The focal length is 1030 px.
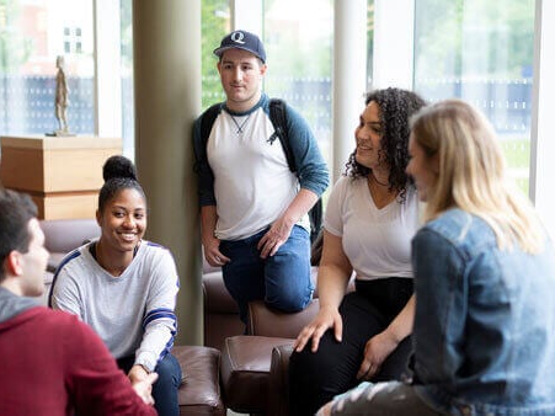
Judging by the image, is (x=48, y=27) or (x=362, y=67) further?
(x=48, y=27)

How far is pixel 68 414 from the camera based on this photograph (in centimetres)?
239

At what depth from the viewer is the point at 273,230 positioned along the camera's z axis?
168 inches

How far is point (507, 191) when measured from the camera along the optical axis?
2457 millimetres

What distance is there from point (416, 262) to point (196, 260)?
2.36 metres

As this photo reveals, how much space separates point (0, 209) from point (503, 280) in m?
1.14

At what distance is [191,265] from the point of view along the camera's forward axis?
4.57 metres

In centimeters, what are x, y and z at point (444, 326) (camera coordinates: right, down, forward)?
(38, 27, 230)

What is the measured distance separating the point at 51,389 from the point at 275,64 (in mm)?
5442

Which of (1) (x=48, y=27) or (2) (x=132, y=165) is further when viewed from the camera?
(1) (x=48, y=27)

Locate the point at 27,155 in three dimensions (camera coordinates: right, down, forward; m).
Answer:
(-1.84, -0.39, 7.62)

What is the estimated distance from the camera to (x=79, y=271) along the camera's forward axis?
3.47 meters

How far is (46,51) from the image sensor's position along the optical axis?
9275mm

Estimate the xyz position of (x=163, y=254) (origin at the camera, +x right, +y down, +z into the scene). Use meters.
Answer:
(-0.40, 0.16, 3.59)

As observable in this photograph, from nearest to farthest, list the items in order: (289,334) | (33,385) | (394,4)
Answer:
1. (33,385)
2. (289,334)
3. (394,4)

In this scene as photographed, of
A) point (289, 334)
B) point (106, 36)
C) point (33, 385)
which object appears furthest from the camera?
point (106, 36)

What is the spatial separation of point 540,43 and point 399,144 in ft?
5.37

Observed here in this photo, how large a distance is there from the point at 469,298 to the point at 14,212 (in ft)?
3.43

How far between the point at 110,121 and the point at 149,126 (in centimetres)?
444

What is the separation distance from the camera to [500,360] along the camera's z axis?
7.59 ft

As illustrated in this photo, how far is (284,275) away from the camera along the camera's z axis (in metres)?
4.21

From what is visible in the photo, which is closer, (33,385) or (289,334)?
(33,385)

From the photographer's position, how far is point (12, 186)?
784 cm
